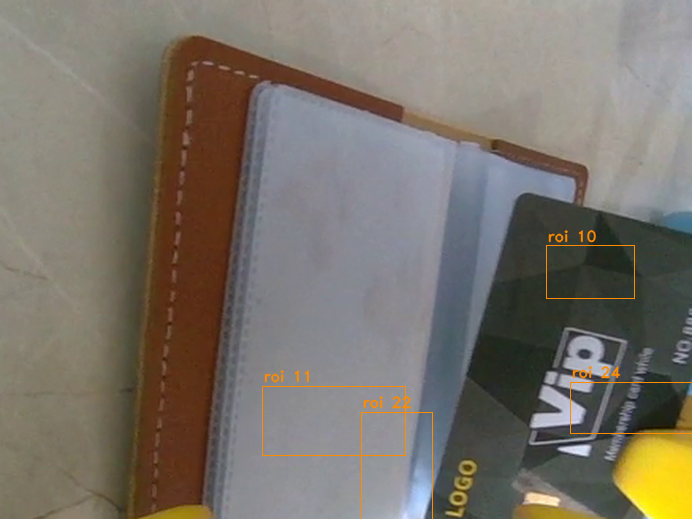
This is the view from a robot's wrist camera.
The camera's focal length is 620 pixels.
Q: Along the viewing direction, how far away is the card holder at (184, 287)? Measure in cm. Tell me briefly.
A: Its depth is about 9.6 centimeters.
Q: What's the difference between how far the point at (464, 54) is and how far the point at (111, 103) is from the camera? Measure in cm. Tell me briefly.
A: Just about 6.6 centimeters.
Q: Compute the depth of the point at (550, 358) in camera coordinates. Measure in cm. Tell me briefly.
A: 14.3 centimeters or so.
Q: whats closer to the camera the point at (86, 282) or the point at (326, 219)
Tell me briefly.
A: Pretty sure it's the point at (86, 282).
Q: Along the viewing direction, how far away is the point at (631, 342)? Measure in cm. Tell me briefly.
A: 14.3 centimeters, roughly.
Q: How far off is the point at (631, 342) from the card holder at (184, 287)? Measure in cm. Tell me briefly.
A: Looks like 10.4 centimeters.
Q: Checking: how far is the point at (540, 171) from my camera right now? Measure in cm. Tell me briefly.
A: Depth: 18.3 centimeters.
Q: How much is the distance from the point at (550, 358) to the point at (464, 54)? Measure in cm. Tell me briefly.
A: approx 7.8 centimeters
